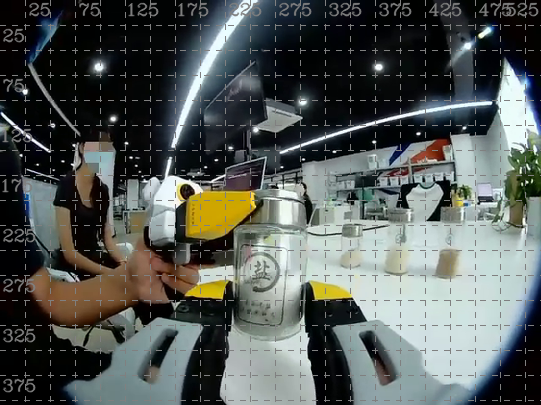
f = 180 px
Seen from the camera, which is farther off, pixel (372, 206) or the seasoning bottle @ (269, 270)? Pixel (372, 206).
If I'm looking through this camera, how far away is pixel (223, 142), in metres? Approx. 0.93 meters.
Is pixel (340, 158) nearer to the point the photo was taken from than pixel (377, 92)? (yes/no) No.
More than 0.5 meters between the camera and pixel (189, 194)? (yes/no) No.
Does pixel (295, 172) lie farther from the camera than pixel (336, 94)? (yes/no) Yes.
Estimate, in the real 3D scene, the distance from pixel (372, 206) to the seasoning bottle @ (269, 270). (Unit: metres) Approx. 4.77 meters.
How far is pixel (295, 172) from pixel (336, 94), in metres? Approx. 3.32 meters.
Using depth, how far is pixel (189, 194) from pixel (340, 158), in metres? Approx. 5.95 meters.
